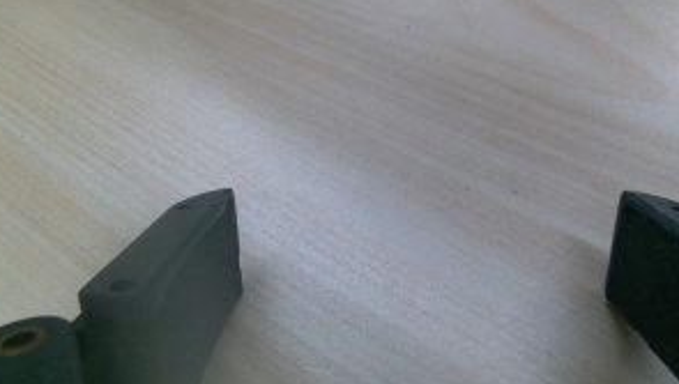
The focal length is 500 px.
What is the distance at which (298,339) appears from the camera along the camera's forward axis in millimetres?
101

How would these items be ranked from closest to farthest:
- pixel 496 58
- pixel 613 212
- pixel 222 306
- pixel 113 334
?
pixel 113 334 < pixel 222 306 < pixel 613 212 < pixel 496 58

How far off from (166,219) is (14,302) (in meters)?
0.053

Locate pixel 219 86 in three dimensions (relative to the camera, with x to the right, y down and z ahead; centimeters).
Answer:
(-3.1, -2.8, 13.5)

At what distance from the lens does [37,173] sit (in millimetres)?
125

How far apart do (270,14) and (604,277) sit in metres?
0.112

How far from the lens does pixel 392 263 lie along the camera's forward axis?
0.107 meters

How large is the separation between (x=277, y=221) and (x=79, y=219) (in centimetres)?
4.5

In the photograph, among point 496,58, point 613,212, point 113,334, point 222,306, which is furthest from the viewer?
point 496,58

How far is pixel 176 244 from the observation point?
2.87 inches

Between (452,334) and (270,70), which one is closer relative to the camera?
(452,334)

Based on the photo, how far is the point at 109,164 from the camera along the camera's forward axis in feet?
0.410

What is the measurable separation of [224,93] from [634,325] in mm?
108

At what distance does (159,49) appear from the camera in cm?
14.2

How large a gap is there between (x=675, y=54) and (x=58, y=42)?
0.563ft

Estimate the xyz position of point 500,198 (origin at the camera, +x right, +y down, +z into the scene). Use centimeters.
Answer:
(3.7, 0.2, 11.3)

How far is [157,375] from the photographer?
65 mm

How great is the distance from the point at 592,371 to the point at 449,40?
3.57 inches

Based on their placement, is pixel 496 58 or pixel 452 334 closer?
pixel 452 334

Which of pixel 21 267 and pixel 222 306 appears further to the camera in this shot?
pixel 21 267

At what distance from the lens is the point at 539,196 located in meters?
0.112

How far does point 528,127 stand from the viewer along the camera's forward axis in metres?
0.121

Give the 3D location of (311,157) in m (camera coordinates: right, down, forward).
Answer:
(-0.006, -0.008, 0.122)
